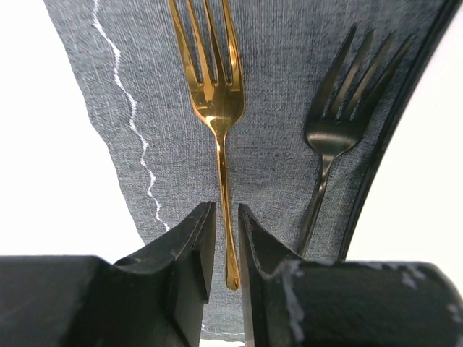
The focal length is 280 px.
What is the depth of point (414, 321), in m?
0.030
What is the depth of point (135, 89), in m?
0.126
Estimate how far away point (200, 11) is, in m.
0.100
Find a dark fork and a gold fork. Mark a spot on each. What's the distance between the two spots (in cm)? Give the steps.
Dark fork: pixel (331, 135), depth ≈ 12.8 cm
Gold fork: pixel (218, 100), depth ≈ 12.3 cm
Gap across the image ≈ 5.3 cm
Depth gap = 12.8 - 12.3 = 0.5 cm
Straight-line distance = √(gap across the image² + depth gap²) = √(5.3² + 0.5²) = 5.3 cm
